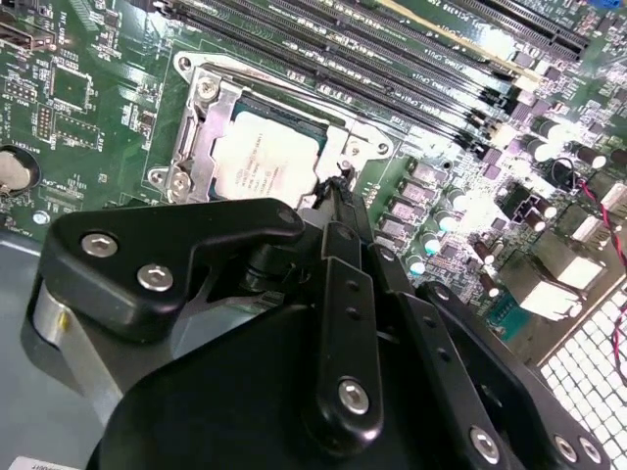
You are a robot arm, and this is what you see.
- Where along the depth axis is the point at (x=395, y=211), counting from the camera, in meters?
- 0.191 m
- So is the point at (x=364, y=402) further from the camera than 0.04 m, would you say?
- Yep
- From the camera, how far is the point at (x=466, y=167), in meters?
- 0.187 m
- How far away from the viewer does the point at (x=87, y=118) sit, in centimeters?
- 17.9 cm
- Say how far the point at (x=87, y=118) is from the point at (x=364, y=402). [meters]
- 0.181 m
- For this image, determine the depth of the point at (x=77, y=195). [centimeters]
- 19.8 cm
